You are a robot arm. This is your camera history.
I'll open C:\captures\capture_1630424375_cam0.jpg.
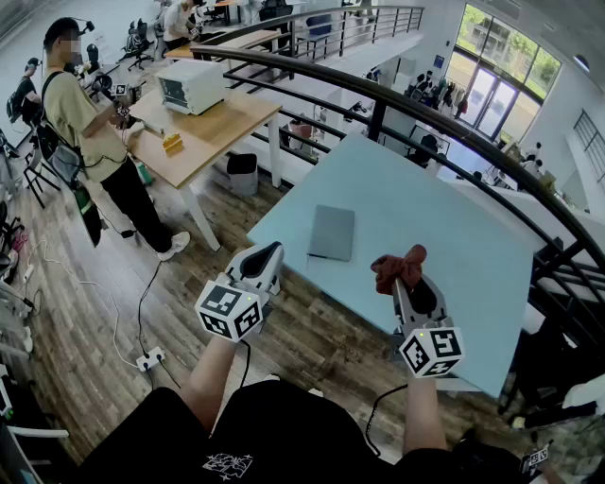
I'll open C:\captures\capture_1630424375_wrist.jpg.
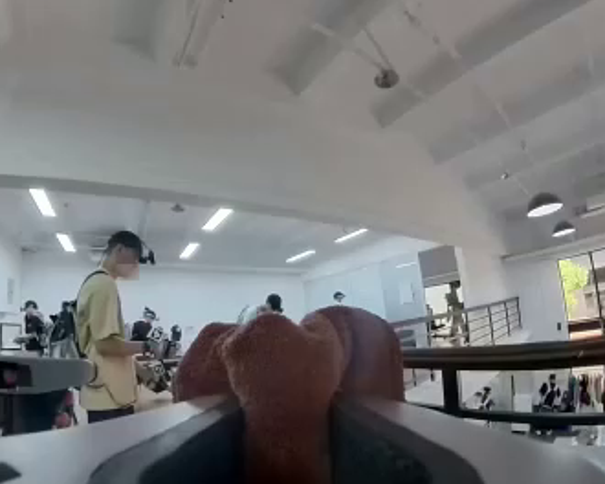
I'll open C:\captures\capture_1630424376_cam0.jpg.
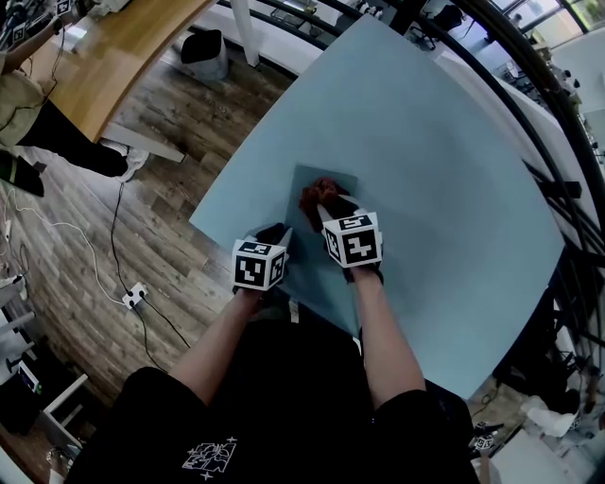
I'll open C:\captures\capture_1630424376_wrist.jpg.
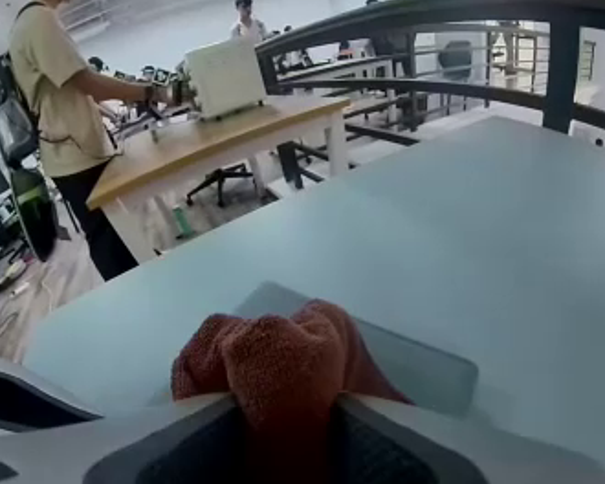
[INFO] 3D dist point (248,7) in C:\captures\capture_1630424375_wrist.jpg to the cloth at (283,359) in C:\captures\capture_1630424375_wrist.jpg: 2.86 metres
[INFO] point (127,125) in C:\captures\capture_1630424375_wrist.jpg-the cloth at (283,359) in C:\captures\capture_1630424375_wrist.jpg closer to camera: the cloth at (283,359) in C:\captures\capture_1630424375_wrist.jpg
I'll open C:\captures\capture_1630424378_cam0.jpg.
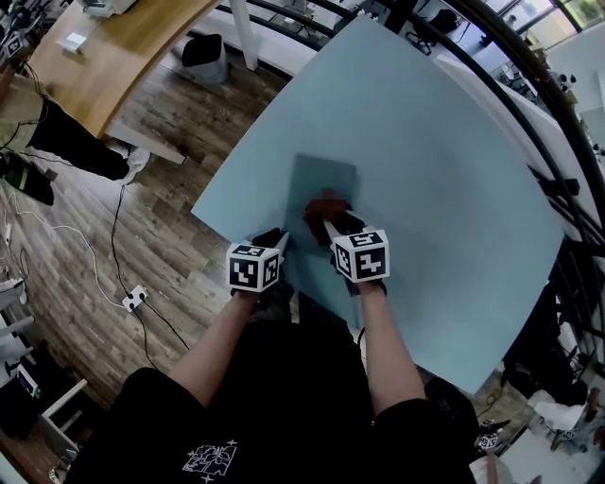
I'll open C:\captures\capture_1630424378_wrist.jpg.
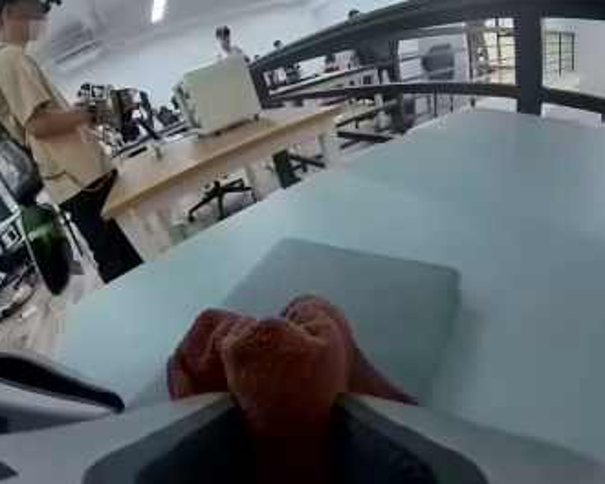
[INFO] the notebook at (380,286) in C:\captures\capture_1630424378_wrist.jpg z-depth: 0.18 metres
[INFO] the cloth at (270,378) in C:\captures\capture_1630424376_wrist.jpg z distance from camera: 0.09 metres
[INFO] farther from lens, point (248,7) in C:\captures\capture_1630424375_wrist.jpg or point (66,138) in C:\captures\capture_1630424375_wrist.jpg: point (248,7) in C:\captures\capture_1630424375_wrist.jpg
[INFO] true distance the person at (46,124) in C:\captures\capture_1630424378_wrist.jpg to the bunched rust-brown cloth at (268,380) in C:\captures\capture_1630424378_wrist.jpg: 1.23 metres
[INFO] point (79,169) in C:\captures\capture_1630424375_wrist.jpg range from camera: 1.56 metres
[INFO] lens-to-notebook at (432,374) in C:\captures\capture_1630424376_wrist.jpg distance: 0.13 metres
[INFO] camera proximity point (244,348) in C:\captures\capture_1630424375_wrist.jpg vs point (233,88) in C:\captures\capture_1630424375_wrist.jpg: point (244,348) in C:\captures\capture_1630424375_wrist.jpg
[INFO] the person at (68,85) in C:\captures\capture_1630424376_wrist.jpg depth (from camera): 0.72 metres
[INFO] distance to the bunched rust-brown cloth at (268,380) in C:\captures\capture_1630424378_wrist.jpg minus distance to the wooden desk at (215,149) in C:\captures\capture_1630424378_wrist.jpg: -0.74 metres
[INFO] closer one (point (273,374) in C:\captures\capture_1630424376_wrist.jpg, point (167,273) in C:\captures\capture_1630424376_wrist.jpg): point (273,374) in C:\captures\capture_1630424376_wrist.jpg
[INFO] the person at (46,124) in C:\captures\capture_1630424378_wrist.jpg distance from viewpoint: 0.74 metres
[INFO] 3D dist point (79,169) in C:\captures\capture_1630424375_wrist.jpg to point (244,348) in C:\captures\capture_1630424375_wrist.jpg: 2.19 metres
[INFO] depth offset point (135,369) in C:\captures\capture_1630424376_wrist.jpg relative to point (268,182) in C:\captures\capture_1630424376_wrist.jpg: -1.88 metres
